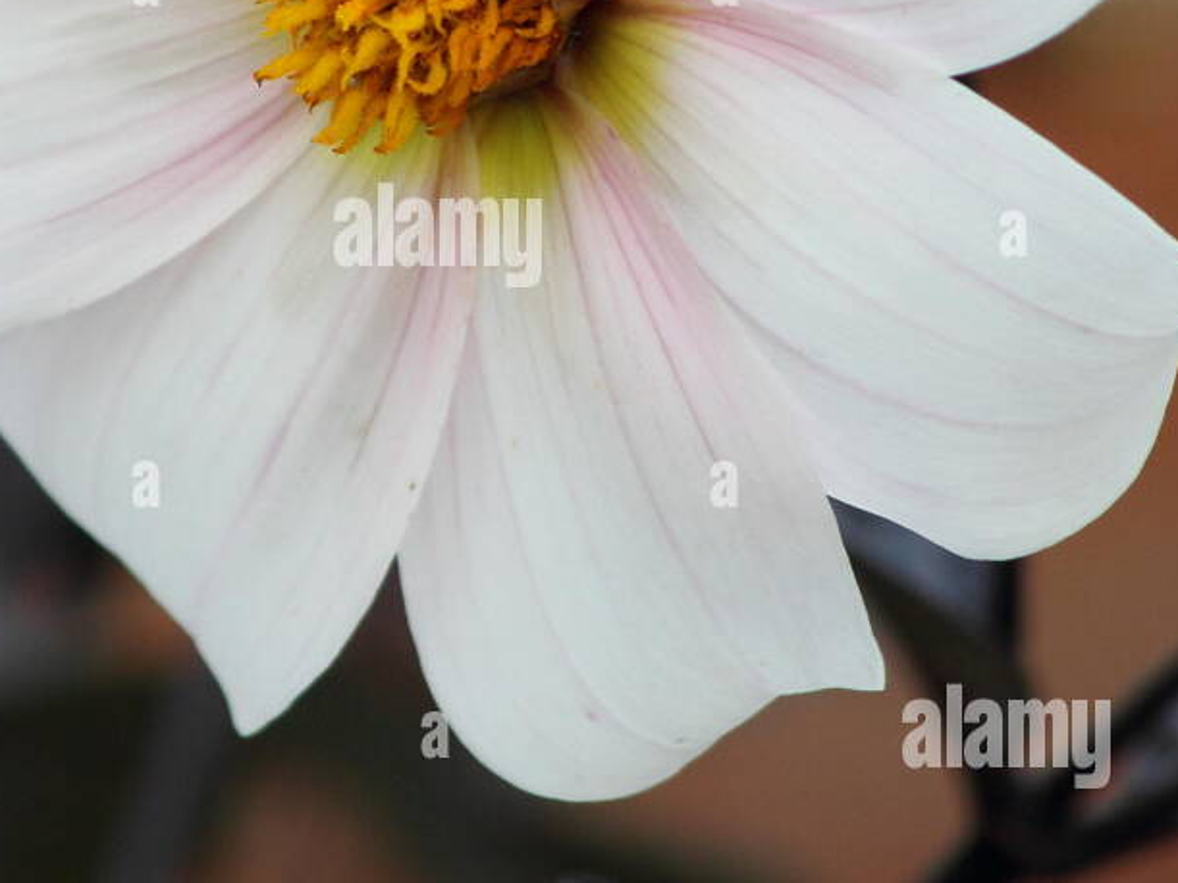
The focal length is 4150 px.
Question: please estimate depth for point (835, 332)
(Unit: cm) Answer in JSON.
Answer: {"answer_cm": 24.0}

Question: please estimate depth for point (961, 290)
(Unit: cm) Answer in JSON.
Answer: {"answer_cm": 23.5}

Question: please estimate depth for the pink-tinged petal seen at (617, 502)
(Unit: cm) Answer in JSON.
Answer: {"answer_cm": 25.2}

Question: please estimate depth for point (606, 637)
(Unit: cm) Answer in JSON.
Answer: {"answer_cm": 25.1}

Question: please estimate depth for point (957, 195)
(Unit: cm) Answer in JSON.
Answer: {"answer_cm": 23.5}

